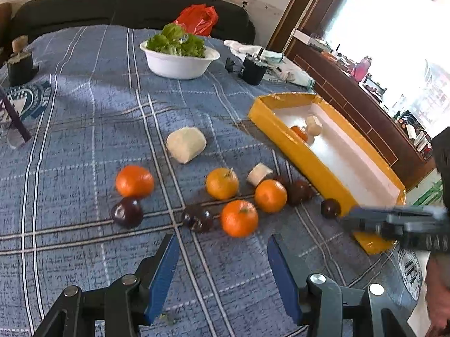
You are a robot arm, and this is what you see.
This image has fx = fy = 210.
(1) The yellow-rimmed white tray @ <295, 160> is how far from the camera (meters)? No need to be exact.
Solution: Its depth is about 0.29 m.
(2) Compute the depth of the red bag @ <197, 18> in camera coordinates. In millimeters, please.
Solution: 808 mm.
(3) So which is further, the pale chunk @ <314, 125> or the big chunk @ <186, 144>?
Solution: My answer is the pale chunk.
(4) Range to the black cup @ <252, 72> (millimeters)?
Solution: About 423 mm.
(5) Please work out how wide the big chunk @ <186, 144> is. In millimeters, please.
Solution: 45 mm or so.
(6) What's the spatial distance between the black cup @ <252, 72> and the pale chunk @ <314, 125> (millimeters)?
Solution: It comes to 189 mm.
